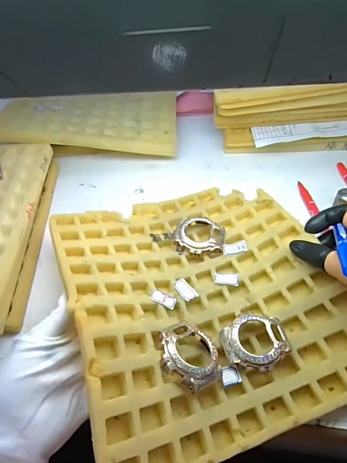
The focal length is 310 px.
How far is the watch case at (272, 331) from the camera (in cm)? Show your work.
Opposite edges: (220, 342), (289, 342)
Physical size ≈ 5.8 cm
Size in pixels = 289 − 220 = 69 px
Depth = focal length × physical size ÷ size in pixels = 310 × 5.8 ÷ 69 = 26.1 cm
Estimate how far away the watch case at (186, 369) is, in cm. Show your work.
Opposite edges: (190, 325), (190, 390)
Physical size ≈ 5.2 cm
Size in pixels = 390 − 325 = 65 px
Depth = focal length × physical size ÷ size in pixels = 310 × 5.2 ÷ 65 = 24.8 cm
